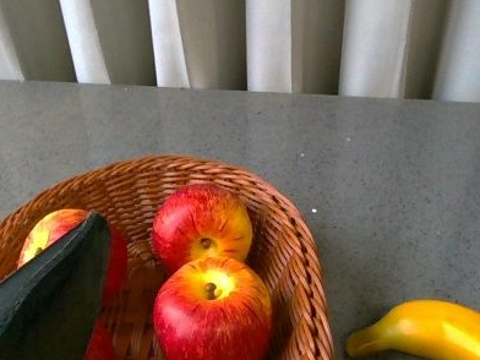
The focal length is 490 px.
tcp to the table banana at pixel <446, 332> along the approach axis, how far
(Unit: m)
0.137 m.
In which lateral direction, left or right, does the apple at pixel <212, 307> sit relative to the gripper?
Left.
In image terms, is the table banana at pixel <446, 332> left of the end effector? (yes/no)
No.
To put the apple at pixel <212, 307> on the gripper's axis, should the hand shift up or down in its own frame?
Down.
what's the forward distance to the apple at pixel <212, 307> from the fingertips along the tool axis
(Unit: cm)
10.9 cm.
